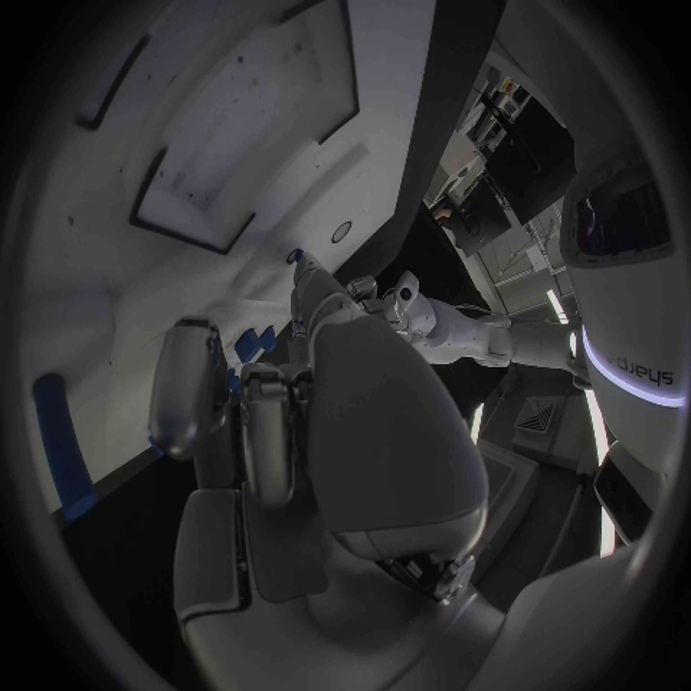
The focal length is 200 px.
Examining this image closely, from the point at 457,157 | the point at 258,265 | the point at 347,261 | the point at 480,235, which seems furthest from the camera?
the point at 480,235

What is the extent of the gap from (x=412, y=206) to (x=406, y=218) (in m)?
0.04

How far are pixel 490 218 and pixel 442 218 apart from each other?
0.53 m

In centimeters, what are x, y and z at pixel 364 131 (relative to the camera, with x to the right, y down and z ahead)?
(1.4, -9.9, 8.6)

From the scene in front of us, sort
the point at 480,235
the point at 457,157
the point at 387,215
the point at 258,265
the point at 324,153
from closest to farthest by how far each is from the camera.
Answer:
the point at 324,153, the point at 258,265, the point at 387,215, the point at 457,157, the point at 480,235

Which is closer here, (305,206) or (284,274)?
(305,206)

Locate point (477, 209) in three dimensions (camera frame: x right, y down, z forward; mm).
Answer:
(1124, -883, 1211)

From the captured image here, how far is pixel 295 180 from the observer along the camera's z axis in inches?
3.43

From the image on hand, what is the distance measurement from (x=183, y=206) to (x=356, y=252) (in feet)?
0.81

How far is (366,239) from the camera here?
0.827 ft

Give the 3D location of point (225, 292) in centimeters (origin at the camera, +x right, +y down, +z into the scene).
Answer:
(-7.6, -2.6, 11.2)

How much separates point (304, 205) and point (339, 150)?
1.30 inches

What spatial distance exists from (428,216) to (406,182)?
53.16 inches

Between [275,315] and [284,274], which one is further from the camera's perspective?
[275,315]

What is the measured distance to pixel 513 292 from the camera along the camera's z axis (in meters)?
2.38

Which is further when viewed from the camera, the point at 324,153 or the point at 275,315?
the point at 275,315

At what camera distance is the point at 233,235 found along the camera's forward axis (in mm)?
61

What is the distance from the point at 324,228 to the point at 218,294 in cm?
8.4

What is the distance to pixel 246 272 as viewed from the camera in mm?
112

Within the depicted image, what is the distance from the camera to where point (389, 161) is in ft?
0.42

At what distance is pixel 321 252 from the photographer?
6.59 inches

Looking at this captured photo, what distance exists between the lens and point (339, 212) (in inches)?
5.15

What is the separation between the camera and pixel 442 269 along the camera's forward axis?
4.140ft
